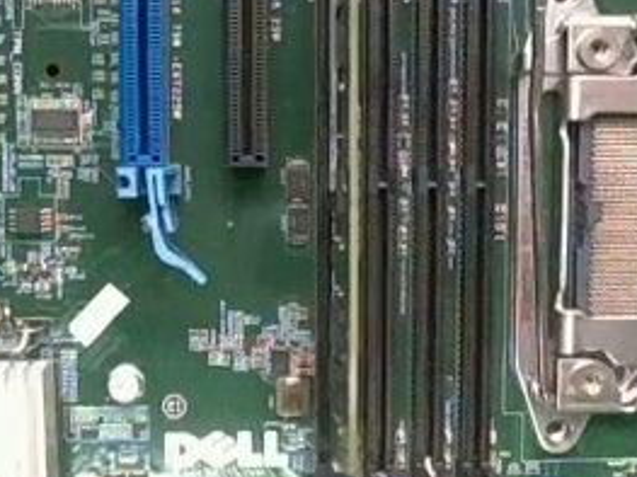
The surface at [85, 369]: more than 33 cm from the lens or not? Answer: nope
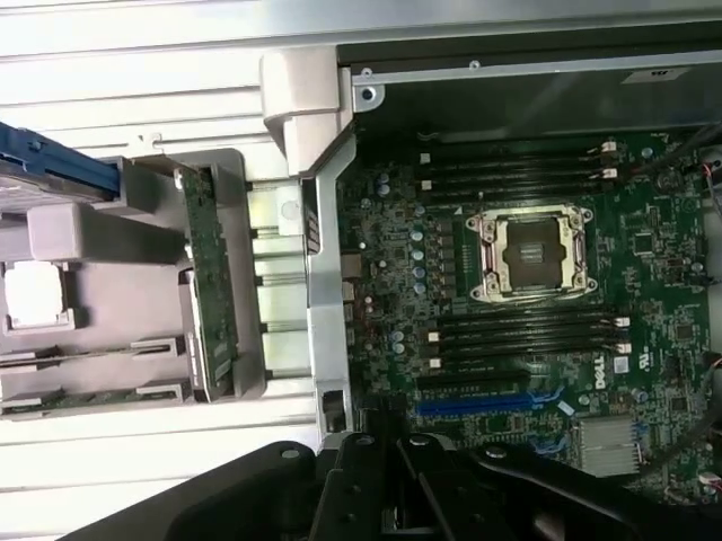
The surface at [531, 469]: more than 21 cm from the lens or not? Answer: nope
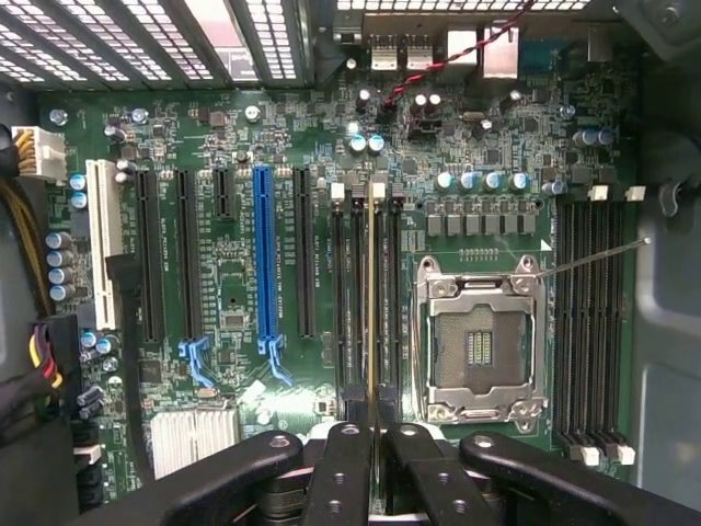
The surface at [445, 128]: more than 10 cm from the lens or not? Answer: yep
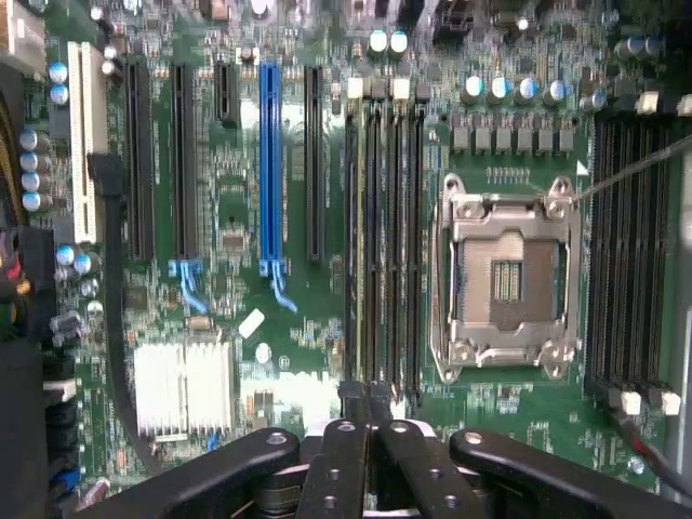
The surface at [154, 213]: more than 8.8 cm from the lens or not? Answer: yep
